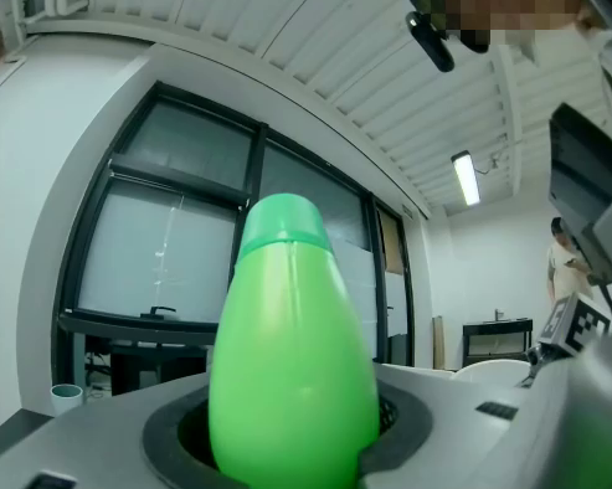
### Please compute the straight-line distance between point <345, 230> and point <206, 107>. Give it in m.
about 1.714 meters

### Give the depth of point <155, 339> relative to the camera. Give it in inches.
about 24.8 inches

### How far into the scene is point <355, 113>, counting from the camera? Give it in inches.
about 66.5 inches

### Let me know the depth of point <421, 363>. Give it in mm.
about 2167 millimeters

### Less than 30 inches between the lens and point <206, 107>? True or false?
false

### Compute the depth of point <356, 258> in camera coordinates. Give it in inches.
about 77.0 inches

